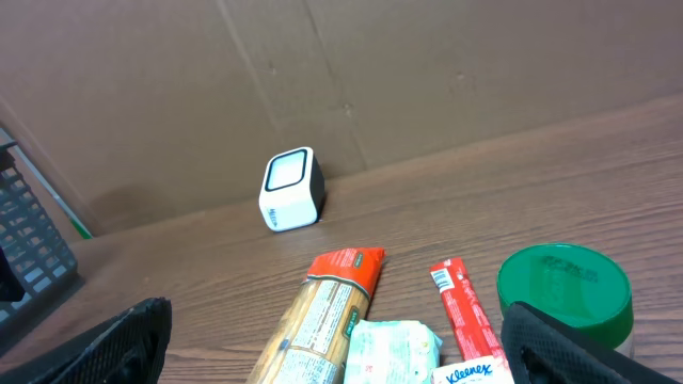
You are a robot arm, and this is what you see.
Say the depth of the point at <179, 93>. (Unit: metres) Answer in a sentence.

The camera sees the point at <179, 93> at a depth of 0.668 m.

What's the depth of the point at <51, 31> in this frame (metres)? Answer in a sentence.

The point at <51, 31> lies at roughly 0.667 m from the camera.

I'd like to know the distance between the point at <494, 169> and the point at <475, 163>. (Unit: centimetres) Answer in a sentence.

The distance of the point at <494, 169> from the point at <475, 163> is about 3.7 cm.

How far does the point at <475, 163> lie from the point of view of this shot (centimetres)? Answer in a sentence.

Seen from the camera, the point at <475, 163> lies at a depth of 52.0 cm.

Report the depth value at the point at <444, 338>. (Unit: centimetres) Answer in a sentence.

The distance between the lens and the point at <444, 338> is 28.4 cm.

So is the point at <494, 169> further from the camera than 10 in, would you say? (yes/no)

Yes

